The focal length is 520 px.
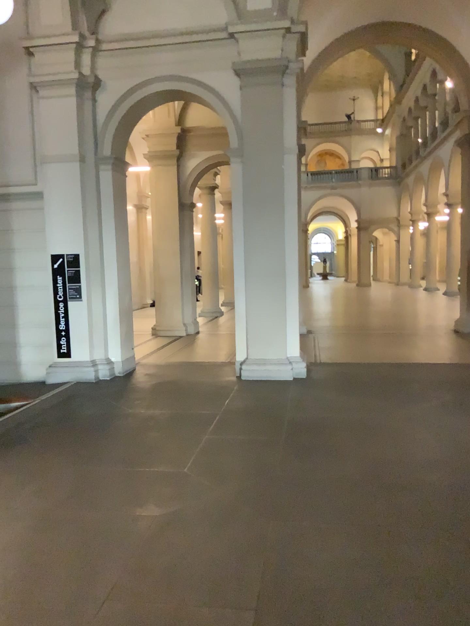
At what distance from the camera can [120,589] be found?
2533 mm

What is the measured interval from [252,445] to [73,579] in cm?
211

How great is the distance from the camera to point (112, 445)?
15.0 ft

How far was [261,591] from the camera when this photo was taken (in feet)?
8.16

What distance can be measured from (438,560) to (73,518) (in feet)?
7.03

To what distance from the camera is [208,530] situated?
3.05 meters

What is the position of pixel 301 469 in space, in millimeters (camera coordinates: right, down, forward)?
(508, 1238, 3920)

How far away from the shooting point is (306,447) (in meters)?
4.38

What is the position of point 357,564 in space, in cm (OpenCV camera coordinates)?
(64, 134, 269)

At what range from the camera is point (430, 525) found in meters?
3.05

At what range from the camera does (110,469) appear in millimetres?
4023

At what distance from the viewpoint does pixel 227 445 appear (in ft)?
14.8

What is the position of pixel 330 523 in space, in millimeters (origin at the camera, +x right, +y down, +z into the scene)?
(578, 1303, 3102)

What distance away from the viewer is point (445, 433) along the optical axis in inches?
182
